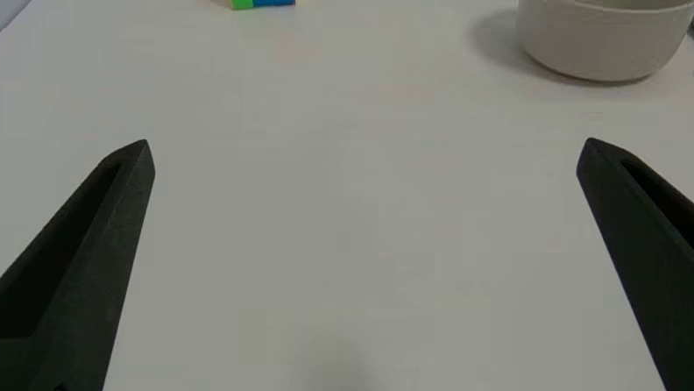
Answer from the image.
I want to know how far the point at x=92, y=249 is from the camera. 84 millimetres
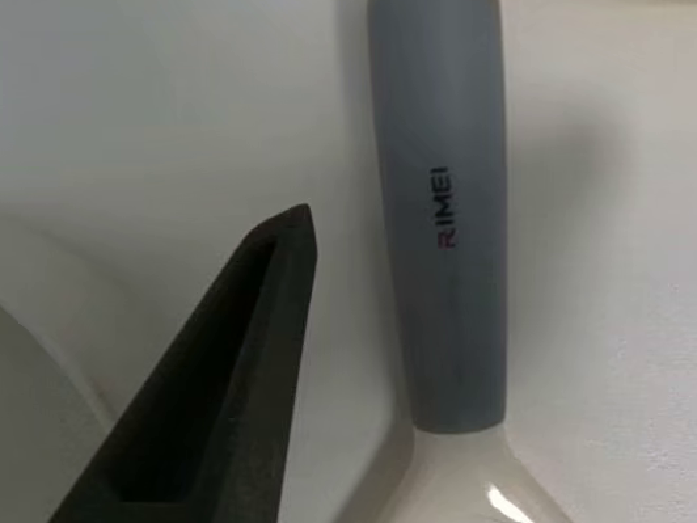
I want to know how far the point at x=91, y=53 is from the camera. 169 millimetres
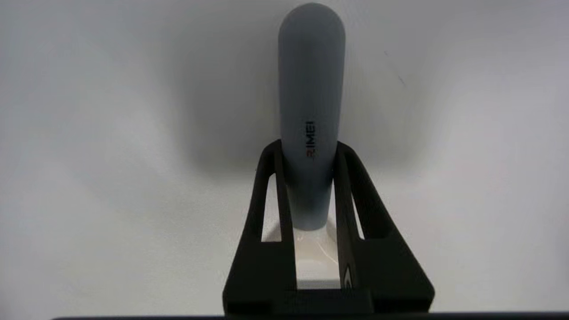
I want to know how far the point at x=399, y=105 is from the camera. 124 millimetres
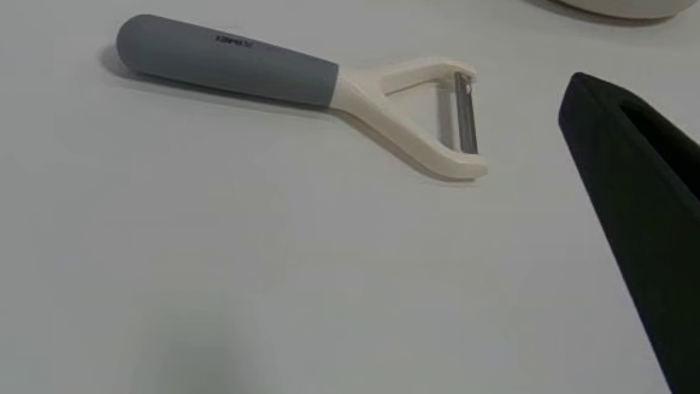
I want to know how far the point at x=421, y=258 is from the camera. 261 millimetres
